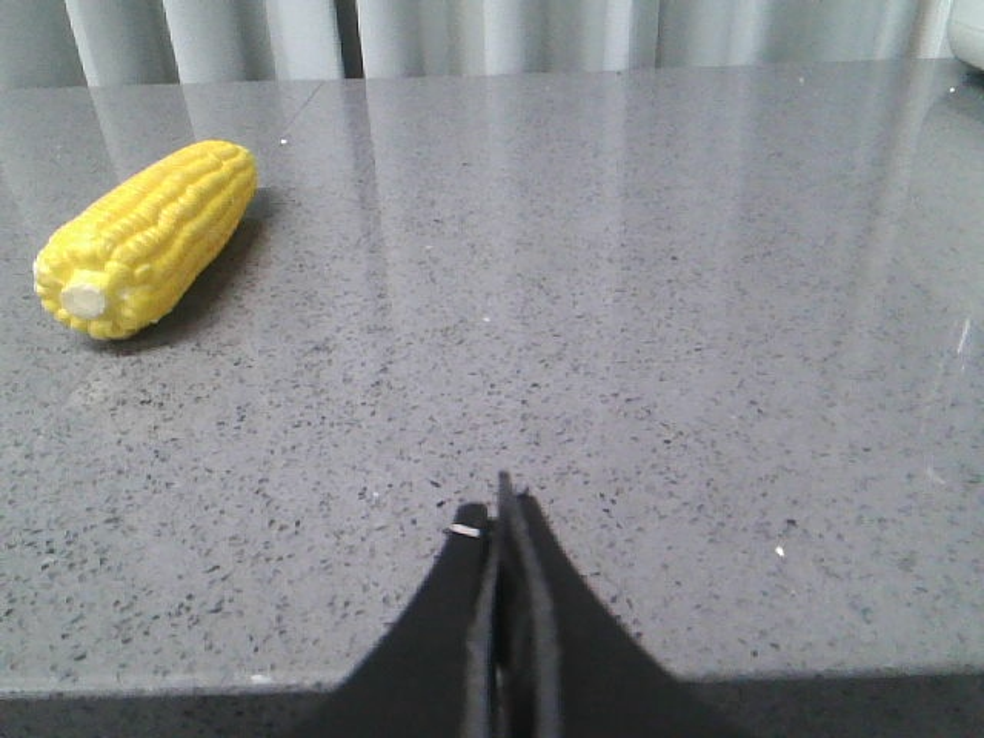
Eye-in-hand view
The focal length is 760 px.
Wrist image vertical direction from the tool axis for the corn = up
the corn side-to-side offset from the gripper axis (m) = left by 0.131
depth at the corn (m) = 0.288
